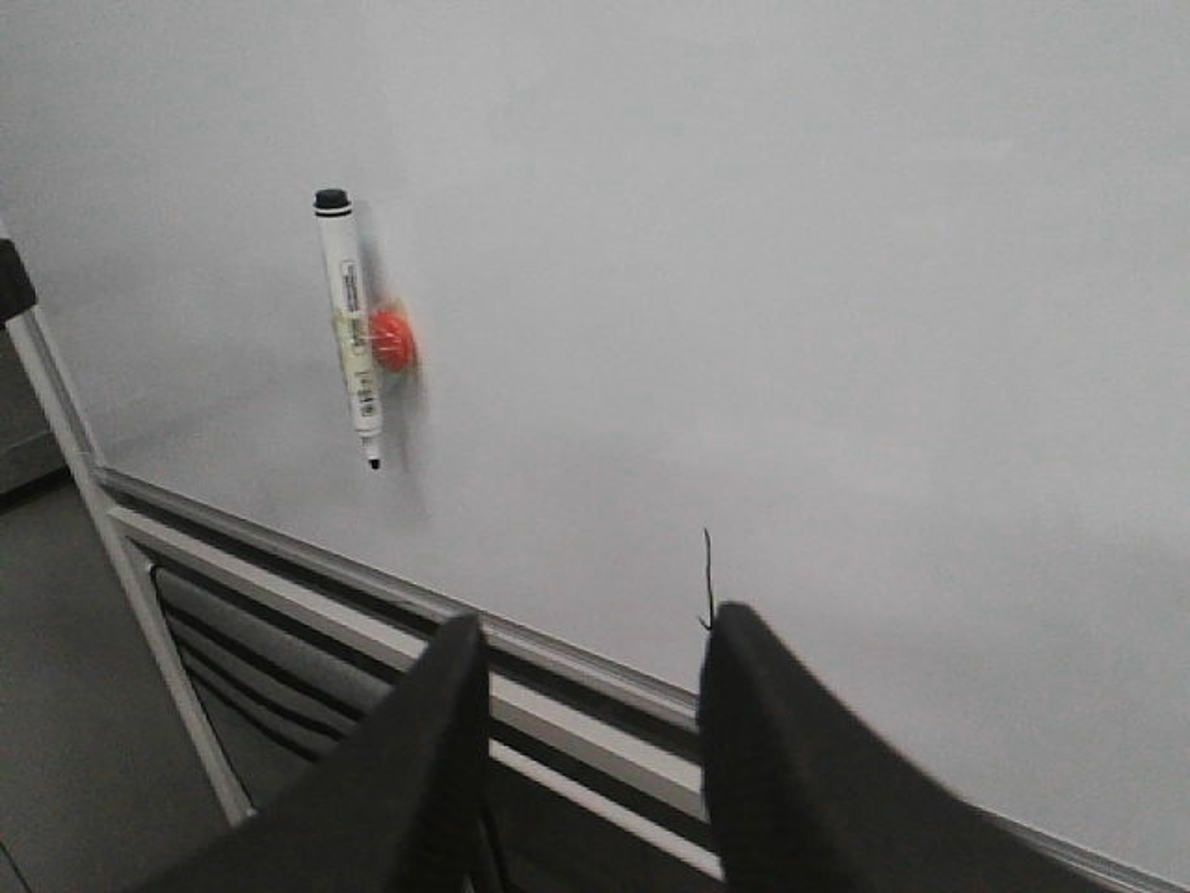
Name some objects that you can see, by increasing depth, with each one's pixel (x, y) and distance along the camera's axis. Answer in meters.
- whiteboard: [885, 304], 0.267 m
- white marker pen: [333, 207], 0.388 m

